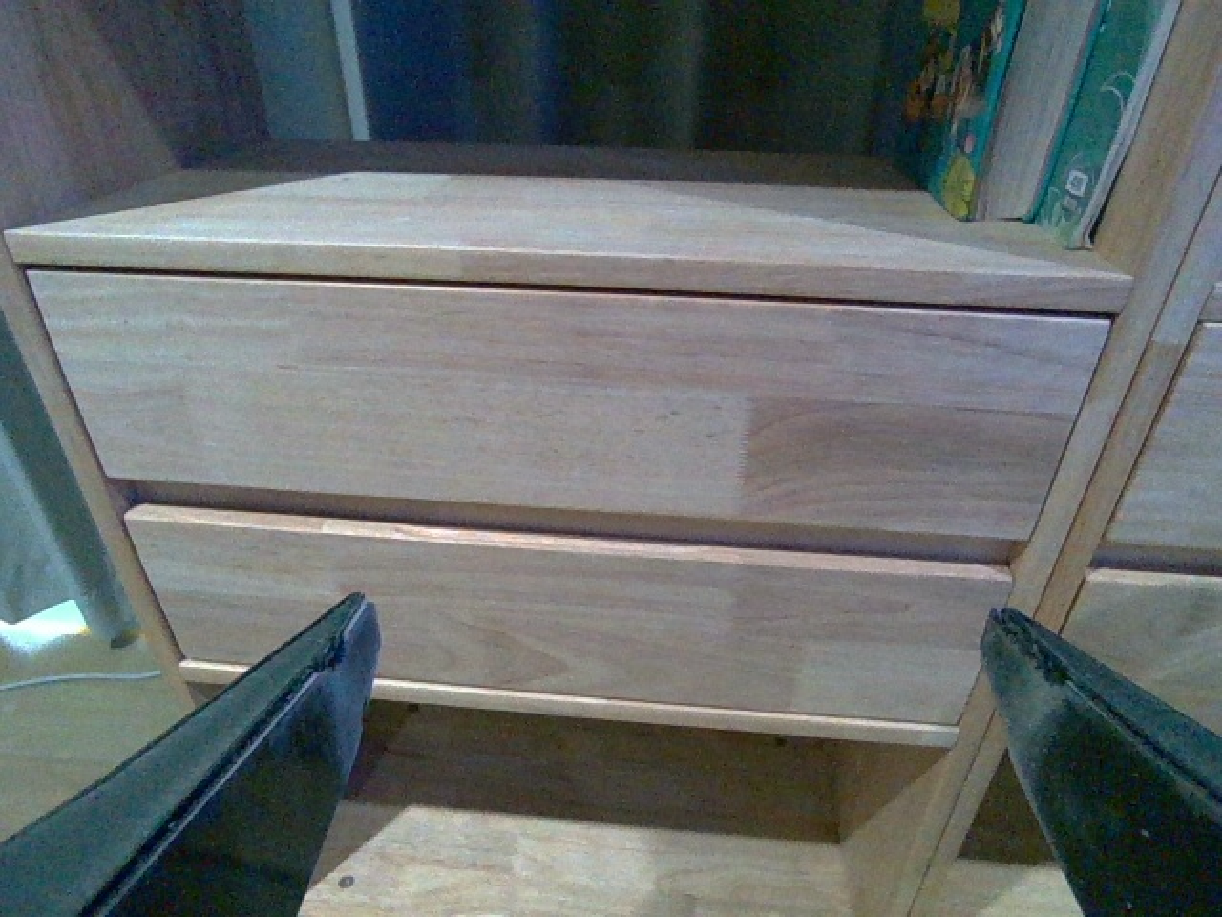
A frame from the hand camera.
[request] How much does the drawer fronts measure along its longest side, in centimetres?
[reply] Roughly 54.3 cm
